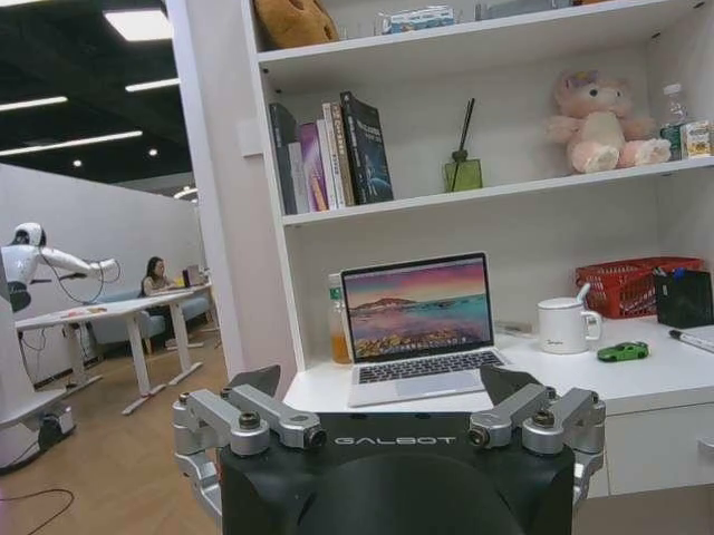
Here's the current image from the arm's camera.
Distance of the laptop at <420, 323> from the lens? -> approx. 91.5 centimeters
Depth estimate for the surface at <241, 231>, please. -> approx. 119.4 centimeters
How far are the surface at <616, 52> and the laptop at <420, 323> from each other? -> approx. 89.2 centimeters
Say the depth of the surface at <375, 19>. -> approx. 112.0 centimeters
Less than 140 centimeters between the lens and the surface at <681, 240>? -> yes
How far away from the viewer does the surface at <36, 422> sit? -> approx. 269.1 centimeters
